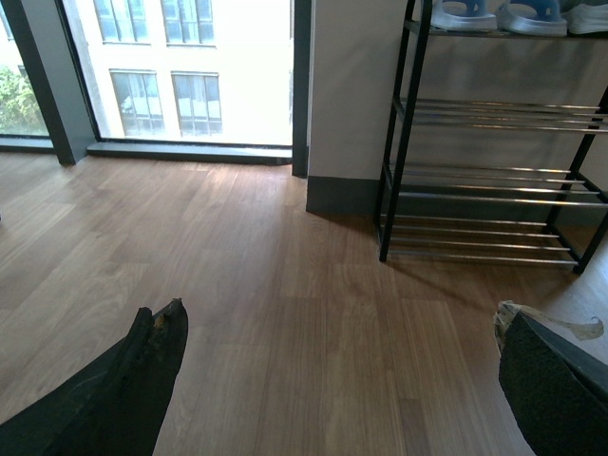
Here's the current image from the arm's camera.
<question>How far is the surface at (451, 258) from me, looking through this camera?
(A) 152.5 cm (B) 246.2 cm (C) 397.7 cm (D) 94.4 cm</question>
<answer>D</answer>
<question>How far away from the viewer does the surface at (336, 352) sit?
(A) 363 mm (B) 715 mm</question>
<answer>B</answer>
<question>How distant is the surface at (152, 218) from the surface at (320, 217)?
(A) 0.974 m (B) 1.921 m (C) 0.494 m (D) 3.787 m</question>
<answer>C</answer>
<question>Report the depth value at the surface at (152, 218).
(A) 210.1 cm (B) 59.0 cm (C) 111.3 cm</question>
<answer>C</answer>
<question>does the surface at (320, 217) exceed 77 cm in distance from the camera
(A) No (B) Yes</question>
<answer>B</answer>
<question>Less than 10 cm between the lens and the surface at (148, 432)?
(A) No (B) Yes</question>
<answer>B</answer>
